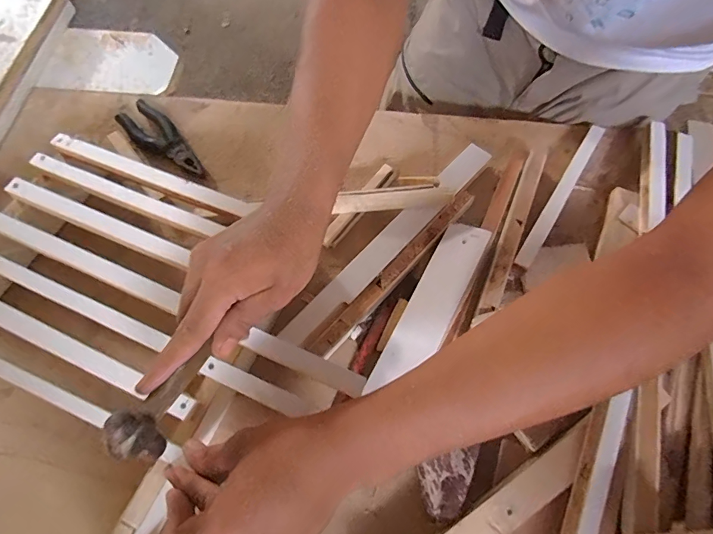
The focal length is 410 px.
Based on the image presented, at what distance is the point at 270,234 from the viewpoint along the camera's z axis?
11.55 inches

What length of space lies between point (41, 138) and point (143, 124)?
134mm

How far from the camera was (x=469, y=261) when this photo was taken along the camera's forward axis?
421mm

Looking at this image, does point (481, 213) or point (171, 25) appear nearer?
point (481, 213)

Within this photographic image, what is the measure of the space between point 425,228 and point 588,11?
22.8 cm

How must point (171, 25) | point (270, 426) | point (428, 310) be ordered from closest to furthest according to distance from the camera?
point (270, 426), point (428, 310), point (171, 25)

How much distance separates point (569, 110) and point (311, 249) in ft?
1.366

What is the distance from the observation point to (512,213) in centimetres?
45.1

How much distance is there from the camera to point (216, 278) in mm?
274

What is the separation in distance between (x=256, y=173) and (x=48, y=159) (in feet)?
0.695

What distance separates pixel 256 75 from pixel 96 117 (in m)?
1.222

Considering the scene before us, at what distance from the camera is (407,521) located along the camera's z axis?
335mm

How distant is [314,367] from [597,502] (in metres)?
0.242

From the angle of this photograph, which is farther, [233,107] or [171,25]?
[171,25]

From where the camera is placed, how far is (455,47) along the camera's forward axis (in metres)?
0.544

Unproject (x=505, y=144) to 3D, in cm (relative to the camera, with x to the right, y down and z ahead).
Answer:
(18.9, -15.5, 51.5)

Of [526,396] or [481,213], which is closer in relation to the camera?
[526,396]

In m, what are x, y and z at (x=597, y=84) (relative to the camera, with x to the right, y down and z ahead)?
(0.283, -0.215, 0.478)

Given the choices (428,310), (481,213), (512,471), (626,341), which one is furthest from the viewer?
(481,213)

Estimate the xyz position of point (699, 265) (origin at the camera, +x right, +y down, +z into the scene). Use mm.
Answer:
(197, -1, 234)

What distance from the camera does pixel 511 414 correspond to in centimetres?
25.5

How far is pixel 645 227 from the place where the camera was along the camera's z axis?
43.3cm

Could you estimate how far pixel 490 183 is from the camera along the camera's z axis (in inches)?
19.20
